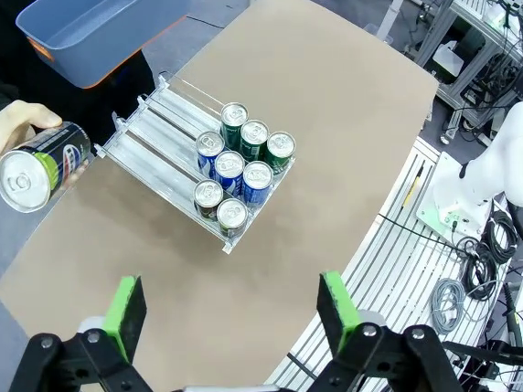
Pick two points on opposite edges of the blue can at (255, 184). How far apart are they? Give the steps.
True size ≈ 4.5 cm
Endpoints: (243, 184), (270, 184)
Size in pixels = 270 − 243 = 27 px
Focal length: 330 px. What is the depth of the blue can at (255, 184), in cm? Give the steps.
Depth = focal length × true size ÷ size in pixels = 330 × 4.5 ÷ 27 = 55.0 cm
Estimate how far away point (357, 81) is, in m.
0.804
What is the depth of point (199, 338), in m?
0.599
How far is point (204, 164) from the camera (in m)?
0.618
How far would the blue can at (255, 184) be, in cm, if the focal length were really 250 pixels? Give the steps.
Depth = focal length × true size ÷ size in pixels = 250 × 4.5 ÷ 27 = 41.7 cm
